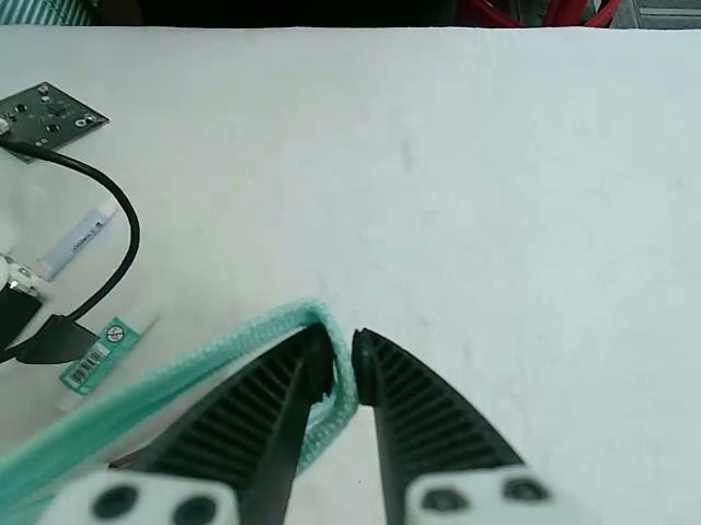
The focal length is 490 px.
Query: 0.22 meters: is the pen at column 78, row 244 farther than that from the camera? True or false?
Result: true
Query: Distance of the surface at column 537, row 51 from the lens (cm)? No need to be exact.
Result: It's roughly 37 centimeters from the lens.
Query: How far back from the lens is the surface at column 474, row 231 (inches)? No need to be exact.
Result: Approximately 13 inches.
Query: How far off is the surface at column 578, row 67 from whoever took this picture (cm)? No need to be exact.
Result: I'd say 37 centimeters.
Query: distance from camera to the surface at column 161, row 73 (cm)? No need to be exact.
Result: Depth: 38 centimeters.
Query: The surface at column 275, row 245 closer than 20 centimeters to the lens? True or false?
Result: false
